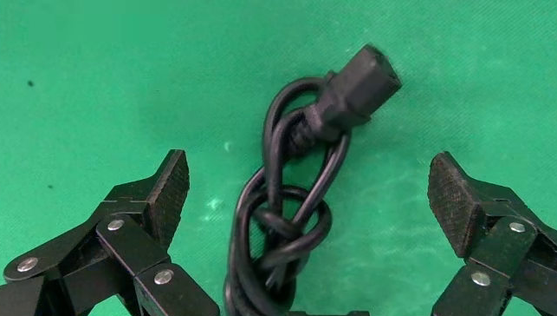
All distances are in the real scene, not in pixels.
Input: So how far is the spot at (9, 129) from the spot at (227, 83)?
Output: 0.123 m
Input: Under 0.32 m from the camera, the spot at (527, 163)?
Output: Yes
Input: Next, the distance between the spot at (546, 161) and the spot at (527, 163).
Output: 0.009 m
